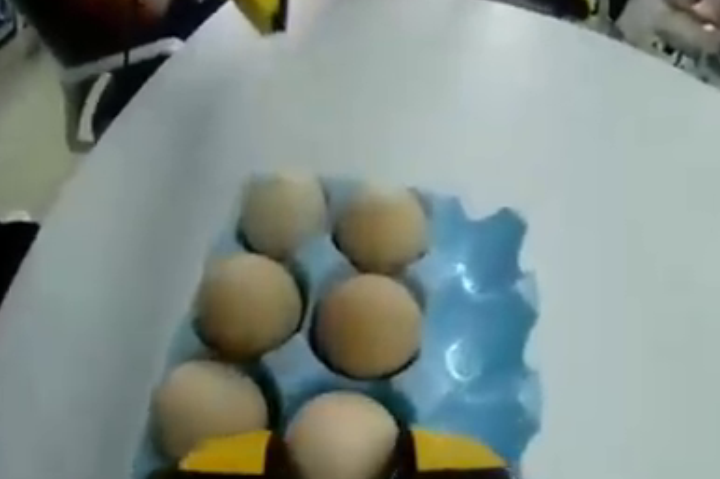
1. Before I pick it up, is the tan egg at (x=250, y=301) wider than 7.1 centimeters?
no
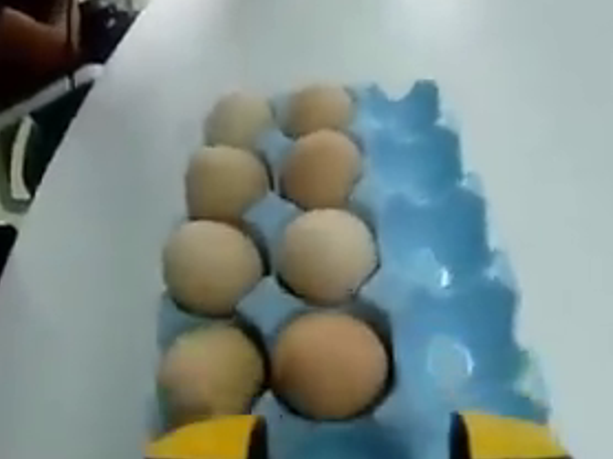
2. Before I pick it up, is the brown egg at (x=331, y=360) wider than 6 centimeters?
no
